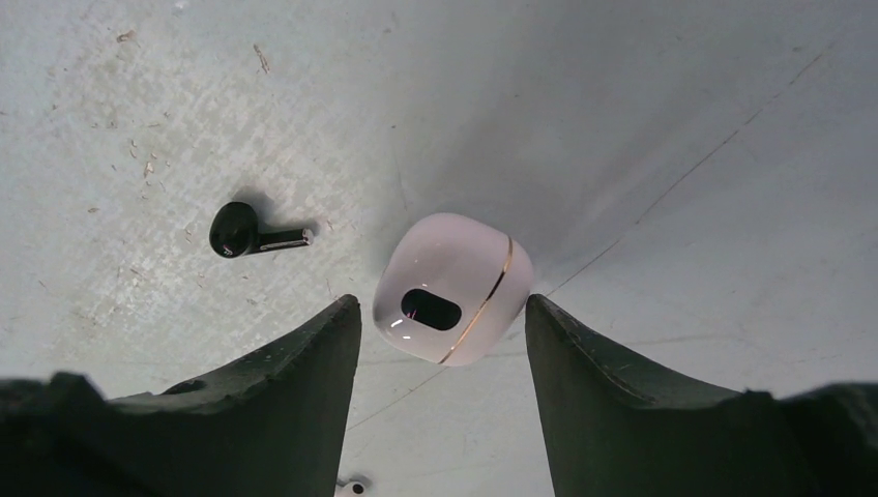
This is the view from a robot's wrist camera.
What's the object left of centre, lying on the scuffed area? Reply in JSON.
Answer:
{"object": "black earbud"}
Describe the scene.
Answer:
Two dark gripper fingers reach in from the bottom of the view around a glossy, pale rounded case with a dark oval panel and a gold line. A black earbud lies to the left of the case on a scuffed, light grey surface. Part of a small white object shows at the bottom edge.
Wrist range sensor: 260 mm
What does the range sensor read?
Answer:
The wrist range sensor reads 260 mm.
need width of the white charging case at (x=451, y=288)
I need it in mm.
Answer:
42 millimeters
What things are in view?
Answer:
A black earbud, a pale pinkish-white case with a gold line, part of a small white object, and two dark gripper fingers are in view.
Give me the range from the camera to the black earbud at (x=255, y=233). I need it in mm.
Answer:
147 millimeters
